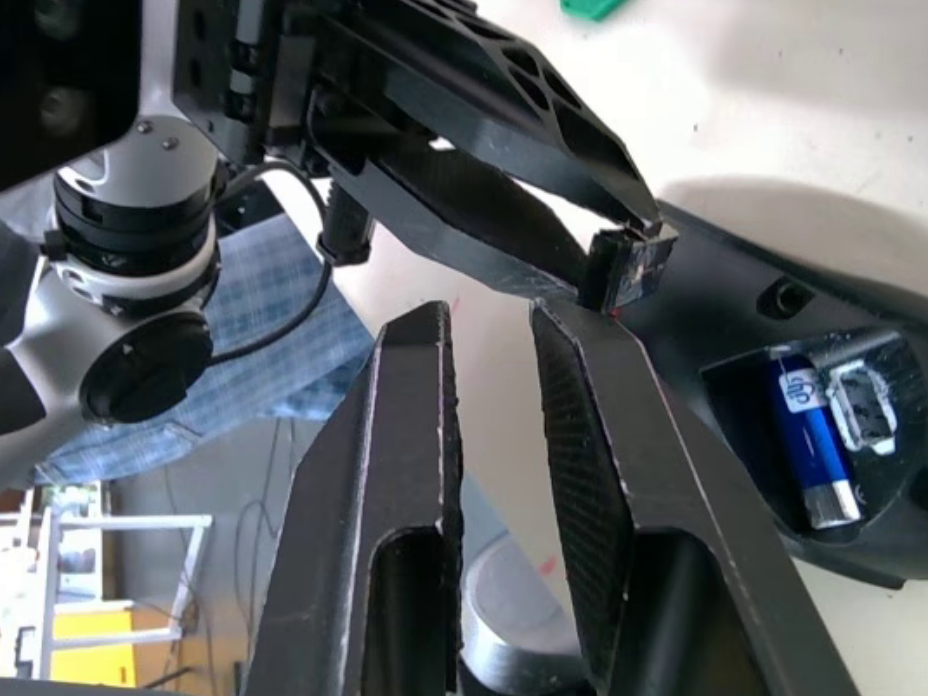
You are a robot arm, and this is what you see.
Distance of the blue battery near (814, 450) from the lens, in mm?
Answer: 139mm
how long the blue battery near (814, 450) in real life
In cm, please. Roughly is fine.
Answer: 4cm
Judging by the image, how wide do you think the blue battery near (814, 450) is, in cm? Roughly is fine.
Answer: 1cm
